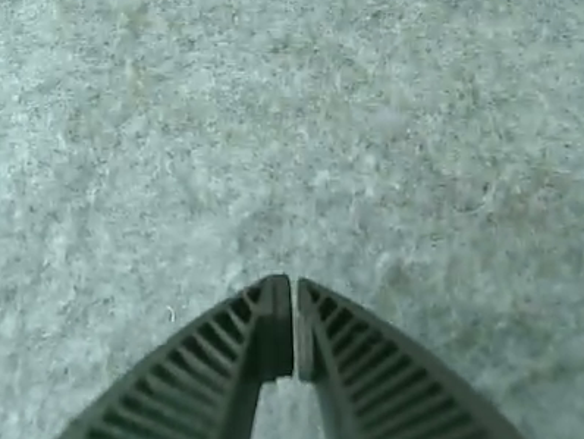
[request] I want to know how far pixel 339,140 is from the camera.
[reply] About 22.1 cm
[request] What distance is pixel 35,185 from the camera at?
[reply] About 22.1 cm
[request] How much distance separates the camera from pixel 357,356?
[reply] About 10.6 cm
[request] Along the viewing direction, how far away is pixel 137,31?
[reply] About 25.1 cm
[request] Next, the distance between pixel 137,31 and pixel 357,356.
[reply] About 18.5 cm
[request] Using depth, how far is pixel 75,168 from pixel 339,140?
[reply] About 8.8 cm
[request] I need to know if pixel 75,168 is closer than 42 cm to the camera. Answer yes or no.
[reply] Yes
